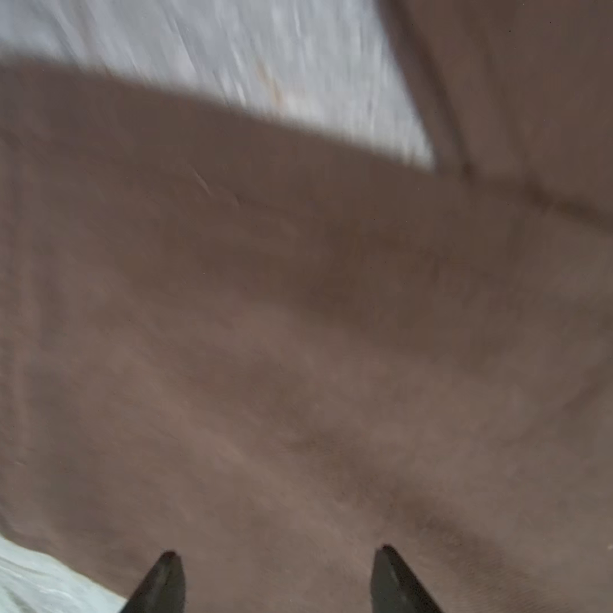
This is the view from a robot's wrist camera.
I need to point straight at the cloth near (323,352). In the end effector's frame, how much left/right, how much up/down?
right: 20 mm and up: 22 mm
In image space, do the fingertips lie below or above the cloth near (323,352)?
below
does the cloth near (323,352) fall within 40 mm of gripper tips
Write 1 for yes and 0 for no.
0
